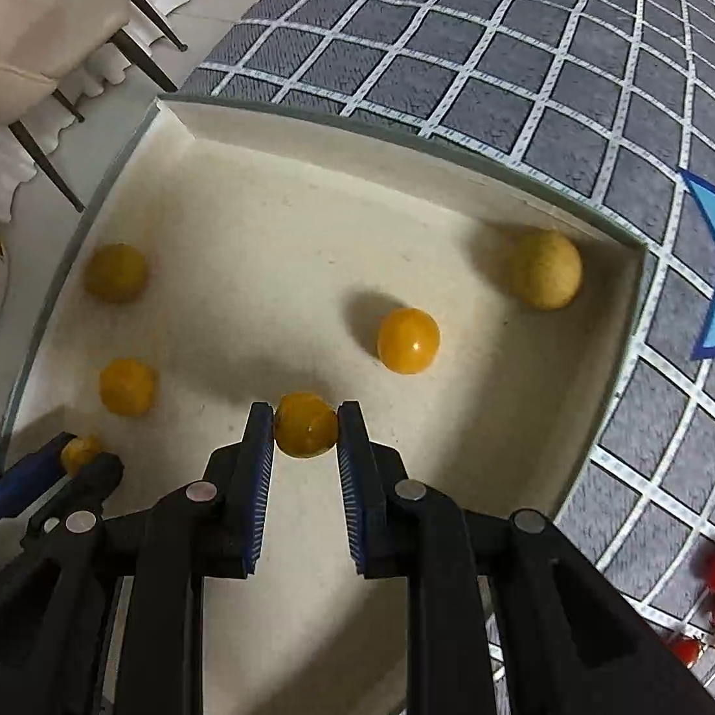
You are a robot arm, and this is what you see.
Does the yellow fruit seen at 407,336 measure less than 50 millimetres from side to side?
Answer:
Yes
